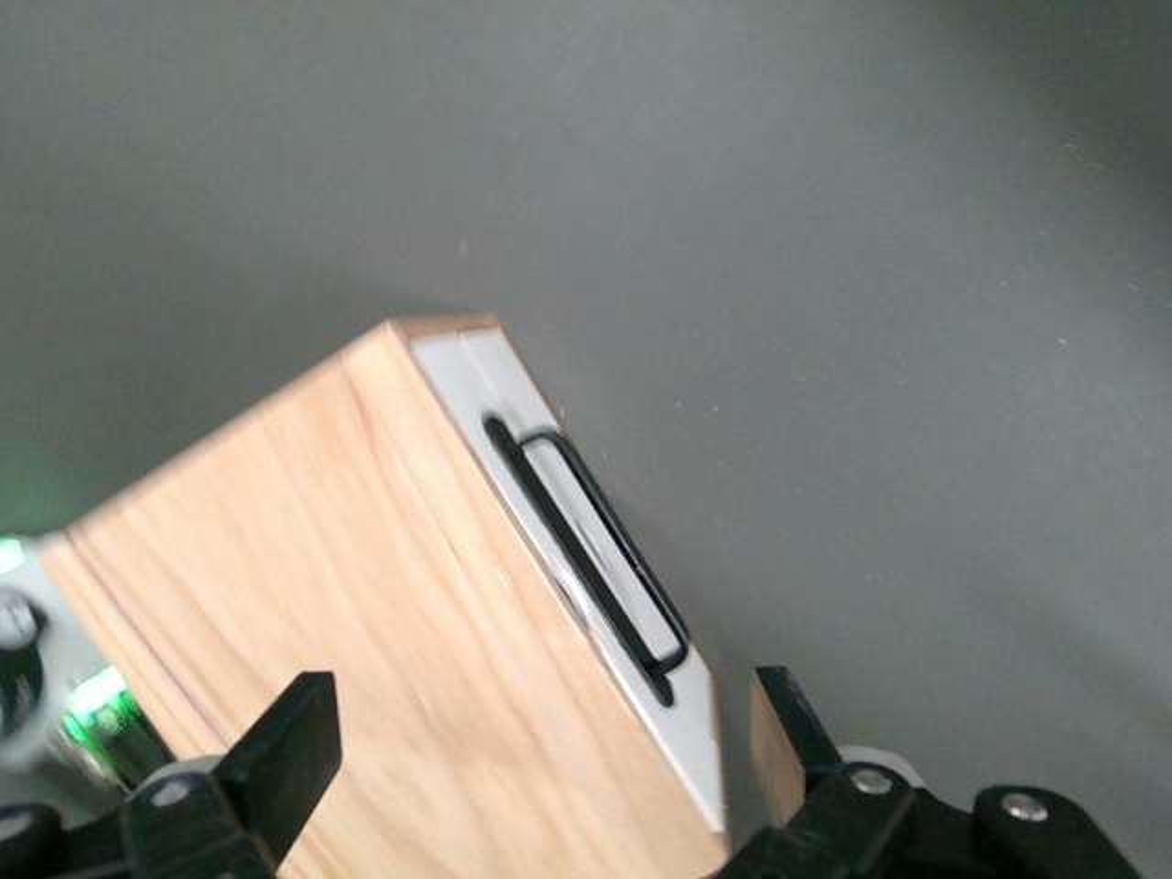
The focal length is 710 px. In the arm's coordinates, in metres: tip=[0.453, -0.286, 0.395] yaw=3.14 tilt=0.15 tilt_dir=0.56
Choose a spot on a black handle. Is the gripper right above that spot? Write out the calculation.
Black handle: pixel (656, 667)
Going straight down, the gripper lands at: (643, 440)
Offset right in the image ≈ 0.015 m
Offset up in the image ≈ -0.112 m
Image right, in the arm's axes = (cos(yaw), sin(yaw)) = (cos(3.14), sin(3.14)) = (-1.000, 0.002)
Image up, in the arm's axes = (-sin(yaw), cos(yaw)) = (-0.002, -1.000)
Move = offset right × image right + offset up × image up = 0.015 × (-1.000, 0.002) + (-0.112) × (-0.002, -1.000) = (-0.015, 0.112) m
New position = tip + move = (0.453, -0.286) + (-0.015, 0.112) = (0.438, -0.174) m
Distance to move = √((-0.015)² + 0.112²) = 0.113 m
Lined up (within 0.02 m)? 0.113 ≥ 0.02, so no
